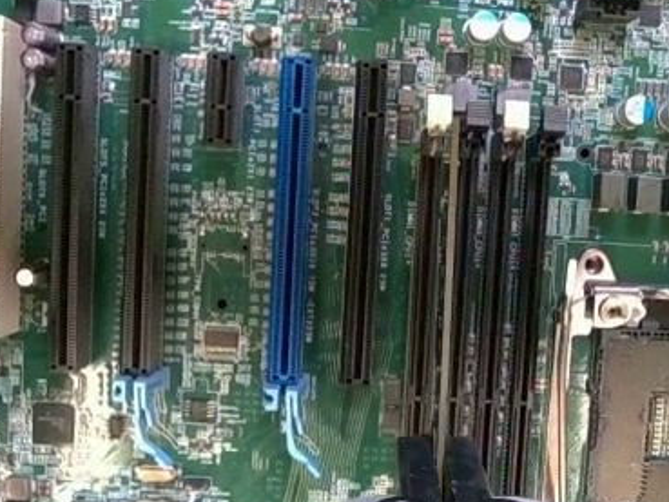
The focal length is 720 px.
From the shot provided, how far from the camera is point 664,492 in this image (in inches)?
8.07

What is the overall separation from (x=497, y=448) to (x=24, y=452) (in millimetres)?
137

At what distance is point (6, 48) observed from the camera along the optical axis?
18.9 cm

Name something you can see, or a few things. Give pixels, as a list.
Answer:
- ram (448,249)

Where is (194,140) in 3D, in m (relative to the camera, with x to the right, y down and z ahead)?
(-0.039, -0.031, 0.204)

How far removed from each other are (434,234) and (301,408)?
62 mm

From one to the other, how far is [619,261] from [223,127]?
118mm

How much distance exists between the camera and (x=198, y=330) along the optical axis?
20.7 centimetres

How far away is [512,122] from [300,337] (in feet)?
0.27

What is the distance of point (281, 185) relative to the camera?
0.20 m

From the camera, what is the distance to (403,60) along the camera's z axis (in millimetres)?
201

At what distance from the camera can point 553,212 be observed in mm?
203

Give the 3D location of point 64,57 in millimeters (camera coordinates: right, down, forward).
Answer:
(-71, -51, 193)

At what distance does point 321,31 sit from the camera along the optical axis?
0.657ft

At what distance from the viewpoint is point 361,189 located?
0.639 ft
